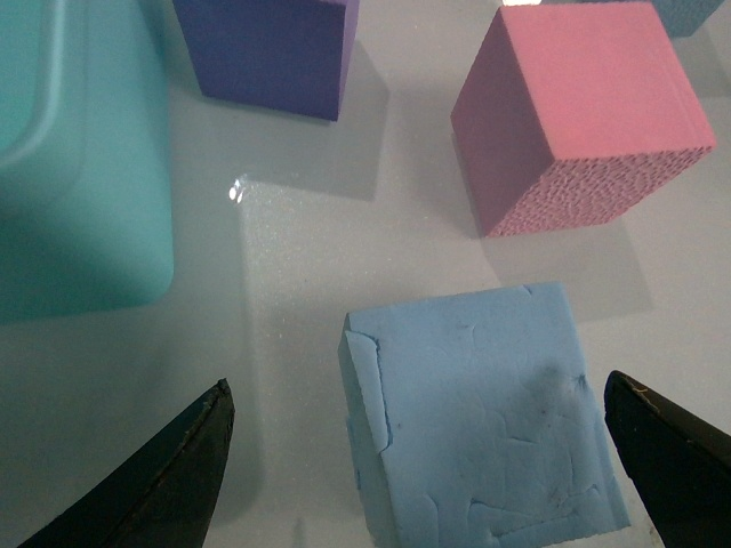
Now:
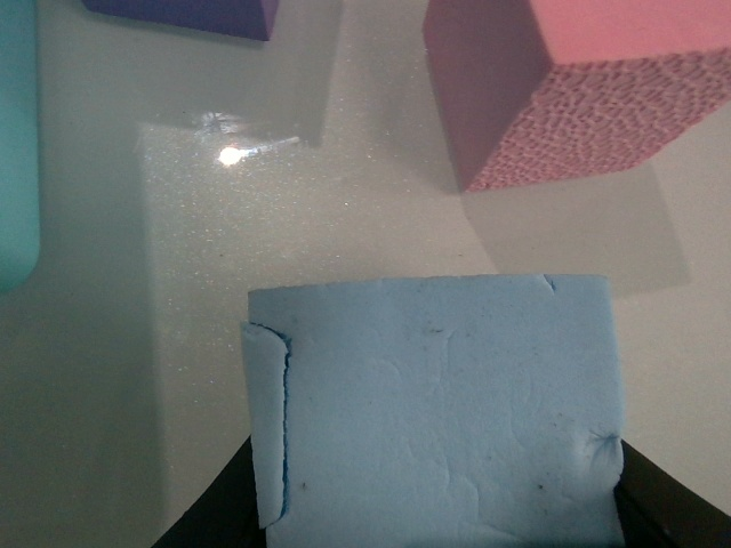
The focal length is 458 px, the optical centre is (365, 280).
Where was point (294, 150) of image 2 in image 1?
[354, 202]
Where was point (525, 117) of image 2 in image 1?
[534, 189]
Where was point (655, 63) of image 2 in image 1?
[618, 159]
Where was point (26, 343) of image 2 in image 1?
[157, 342]
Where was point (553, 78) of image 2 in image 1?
[554, 167]
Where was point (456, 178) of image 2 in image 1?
[477, 226]
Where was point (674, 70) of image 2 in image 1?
[631, 163]
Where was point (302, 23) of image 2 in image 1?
[359, 106]
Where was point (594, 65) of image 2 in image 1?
[580, 160]
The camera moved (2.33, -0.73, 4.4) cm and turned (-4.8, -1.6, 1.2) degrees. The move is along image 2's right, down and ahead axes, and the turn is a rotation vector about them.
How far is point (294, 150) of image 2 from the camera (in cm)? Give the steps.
In image 1: (354, 202)
Lens distortion: small
With the camera's turn undone = (354, 202) rotated by (4.8, 1.6, -1.2) degrees = (365, 162)
Parallax in x = 365 - 294 = 71 px
Pixels from centre = 365 - 365 = 0 px
Depth = (focal length × move right - pixels from centre × move ahead) / parallax = (458 × 2.33 - 0 × 4.4) / 71 = (1067.14 - 0) / 71 = 1067.14 / 71 = 15.0 cm
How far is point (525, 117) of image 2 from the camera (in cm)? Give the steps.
In image 1: (534, 189)
Lens distortion: small
With the camera's turn undone = (534, 189) rotated by (4.8, 1.6, -1.2) degrees = (550, 143)
Parallax in y = 143 - 117 = 26 px
Pixels from centre = 143 - 280 = -137 px
Depth = (focal length × move down - pixels from centre × move ahead) / parallax = (458 × (-0.73) - (-137) × 4.4) / 26 = (-334.34 - (-602.8)) / 26 = 268.46 / 26 = 10.3 cm
